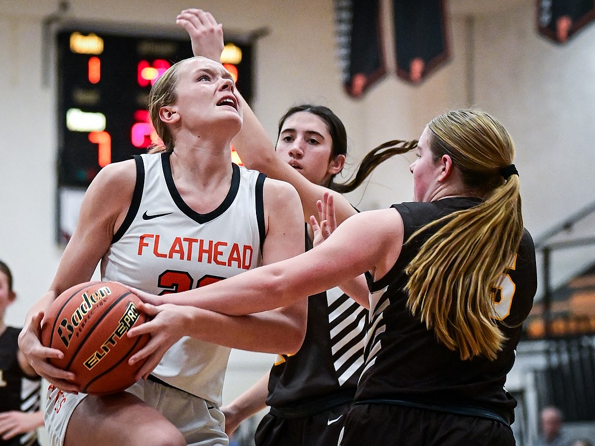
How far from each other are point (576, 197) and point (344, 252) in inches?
693

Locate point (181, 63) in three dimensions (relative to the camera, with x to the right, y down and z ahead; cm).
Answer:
(-42, -58, 619)

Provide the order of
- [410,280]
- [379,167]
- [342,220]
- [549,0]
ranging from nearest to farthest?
[410,280] → [342,220] → [549,0] → [379,167]

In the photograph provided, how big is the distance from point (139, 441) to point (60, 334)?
39 cm

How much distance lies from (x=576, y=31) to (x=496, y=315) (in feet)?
40.9

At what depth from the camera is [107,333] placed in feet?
15.9

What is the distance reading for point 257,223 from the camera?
5.82m

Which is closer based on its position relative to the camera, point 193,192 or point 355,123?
point 193,192

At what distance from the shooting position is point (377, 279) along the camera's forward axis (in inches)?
205

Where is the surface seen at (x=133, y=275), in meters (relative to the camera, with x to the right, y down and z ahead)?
(-0.54, 0.17, 5.59)

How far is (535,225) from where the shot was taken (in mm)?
22628

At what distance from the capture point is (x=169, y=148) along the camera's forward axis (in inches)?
245

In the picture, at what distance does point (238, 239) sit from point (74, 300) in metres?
0.88

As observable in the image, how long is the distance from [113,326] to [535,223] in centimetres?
1815

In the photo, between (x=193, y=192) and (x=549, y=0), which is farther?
(x=549, y=0)

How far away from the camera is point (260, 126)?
6.81 metres

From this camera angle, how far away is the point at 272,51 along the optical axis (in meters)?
21.8

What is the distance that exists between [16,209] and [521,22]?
7721 mm

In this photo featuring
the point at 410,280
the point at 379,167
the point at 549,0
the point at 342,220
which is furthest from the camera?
the point at 379,167

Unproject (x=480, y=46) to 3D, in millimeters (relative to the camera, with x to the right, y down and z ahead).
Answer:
(2512, -2433, 23393)

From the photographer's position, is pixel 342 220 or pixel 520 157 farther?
pixel 520 157

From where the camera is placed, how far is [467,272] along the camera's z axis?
505 cm

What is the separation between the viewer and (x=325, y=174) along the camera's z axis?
8.02 m
